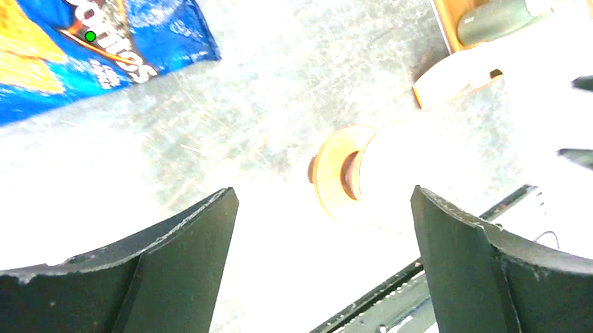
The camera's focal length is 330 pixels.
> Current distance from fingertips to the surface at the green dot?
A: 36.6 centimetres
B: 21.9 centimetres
A
